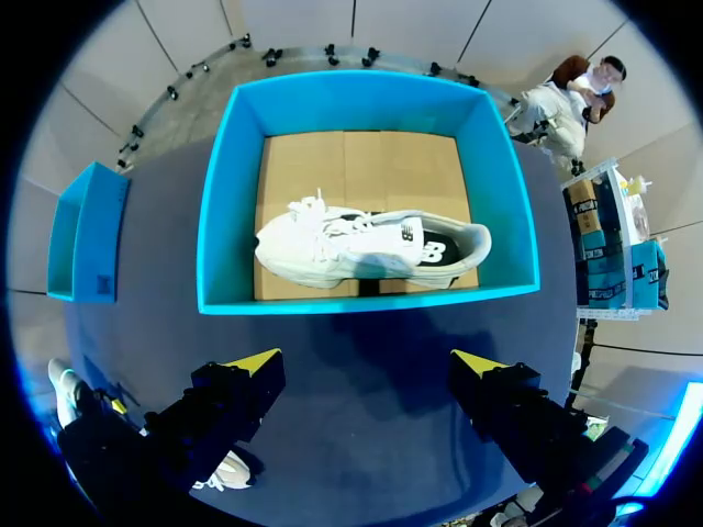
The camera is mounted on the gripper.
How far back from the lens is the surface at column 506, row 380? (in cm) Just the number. 6.3
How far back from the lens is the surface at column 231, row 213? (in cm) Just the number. 24.8
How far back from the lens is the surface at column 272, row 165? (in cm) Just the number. 33.5
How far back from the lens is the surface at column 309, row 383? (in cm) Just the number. 31.7
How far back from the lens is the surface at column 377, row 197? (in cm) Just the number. 34.9
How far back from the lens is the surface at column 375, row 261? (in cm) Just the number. 23.5
